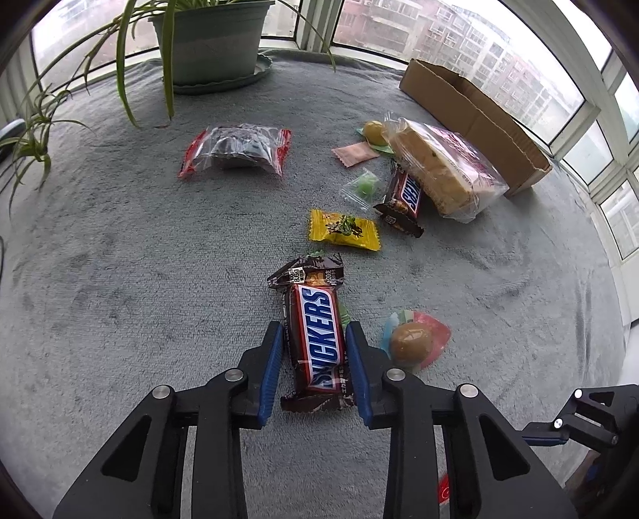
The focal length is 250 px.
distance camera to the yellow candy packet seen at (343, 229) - 15.3 cm
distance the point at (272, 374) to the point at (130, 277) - 11.2 cm
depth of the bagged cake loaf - 15.0 cm
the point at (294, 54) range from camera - 29.2 cm
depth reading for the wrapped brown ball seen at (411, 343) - 12.4 cm
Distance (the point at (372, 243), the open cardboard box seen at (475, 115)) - 25.7 cm
